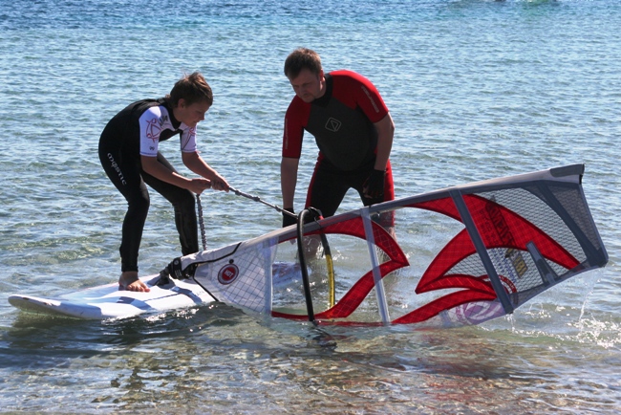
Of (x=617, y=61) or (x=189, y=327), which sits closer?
(x=189, y=327)

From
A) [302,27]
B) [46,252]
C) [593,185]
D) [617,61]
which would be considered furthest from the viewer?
[302,27]

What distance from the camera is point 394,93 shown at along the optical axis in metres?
29.8

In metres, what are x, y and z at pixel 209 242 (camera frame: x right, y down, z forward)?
(-0.88, 0.30, 14.80)

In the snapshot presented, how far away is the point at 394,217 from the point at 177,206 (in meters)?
2.09

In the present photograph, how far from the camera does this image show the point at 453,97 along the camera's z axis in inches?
1156

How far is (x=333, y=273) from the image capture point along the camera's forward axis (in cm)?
1140

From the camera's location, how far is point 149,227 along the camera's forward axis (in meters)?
15.6

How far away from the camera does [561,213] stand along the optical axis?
9961 mm

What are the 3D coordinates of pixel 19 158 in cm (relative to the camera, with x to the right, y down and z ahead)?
(-342, -58, 1989)

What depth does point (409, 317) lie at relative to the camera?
1099 centimetres

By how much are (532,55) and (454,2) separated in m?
28.6

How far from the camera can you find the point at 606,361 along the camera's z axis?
1007 centimetres

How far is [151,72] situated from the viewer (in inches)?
1310

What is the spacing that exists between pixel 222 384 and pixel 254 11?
158 ft

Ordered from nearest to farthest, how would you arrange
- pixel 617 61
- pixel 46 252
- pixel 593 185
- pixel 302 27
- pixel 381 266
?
pixel 381 266
pixel 46 252
pixel 593 185
pixel 617 61
pixel 302 27

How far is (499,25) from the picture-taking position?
5559 centimetres

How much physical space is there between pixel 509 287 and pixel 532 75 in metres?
24.6

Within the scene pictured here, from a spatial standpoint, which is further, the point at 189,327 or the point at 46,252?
the point at 46,252

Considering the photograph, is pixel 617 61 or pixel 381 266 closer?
pixel 381 266

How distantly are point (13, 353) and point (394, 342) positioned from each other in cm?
236

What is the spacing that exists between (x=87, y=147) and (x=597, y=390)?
12899mm

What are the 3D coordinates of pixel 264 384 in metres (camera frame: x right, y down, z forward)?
(-0.26, 0.98, 9.34)
